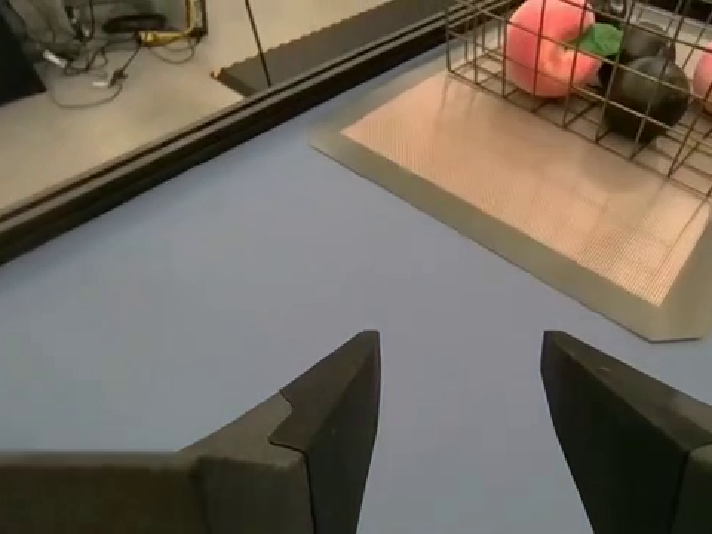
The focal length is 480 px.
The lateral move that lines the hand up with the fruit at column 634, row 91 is one hundred forty-seven millimetres right.
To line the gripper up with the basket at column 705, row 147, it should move two hundred eleven millimetres right and twenty millimetres up.
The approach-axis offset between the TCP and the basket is two hundred eighty millimetres.
